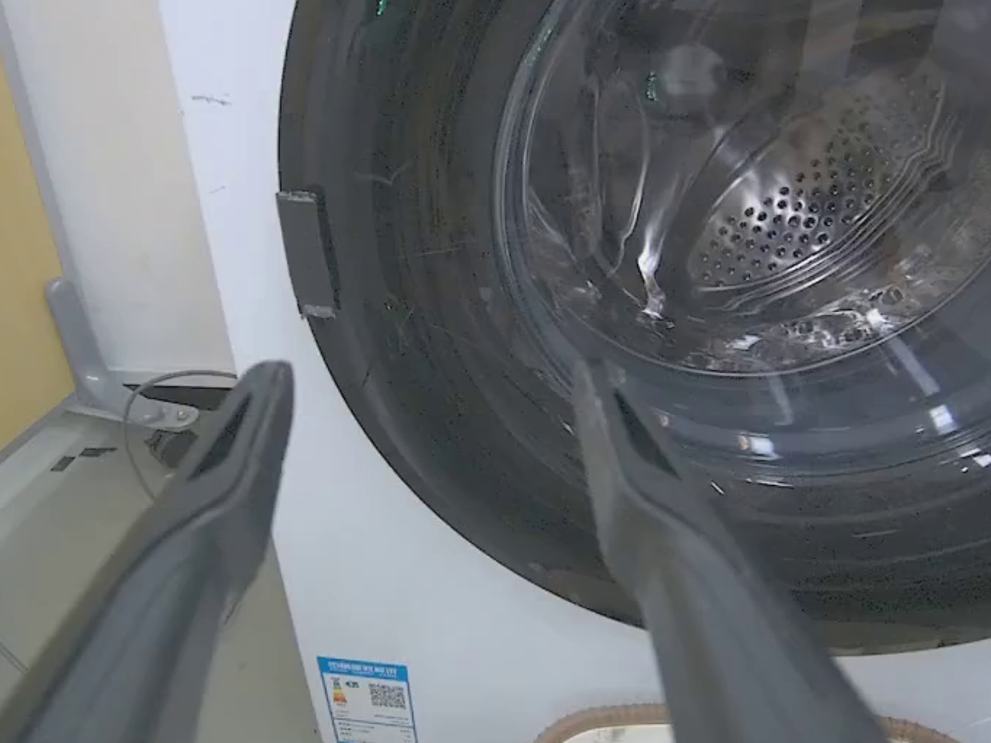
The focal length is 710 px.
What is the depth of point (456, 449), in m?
0.383
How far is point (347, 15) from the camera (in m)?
0.291
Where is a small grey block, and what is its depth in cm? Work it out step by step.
Location: (305, 256)
Endpoints: (298, 191), (319, 319)
Size in the image = √((319 - 298)² + (319 - 191)²) = 130 px
Physical size ≈ 6.2 cm
Distance from the camera = focal length × physical size / size in the image = 710 × 6.2 / 130 = 33.9 cm
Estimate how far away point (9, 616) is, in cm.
79.1
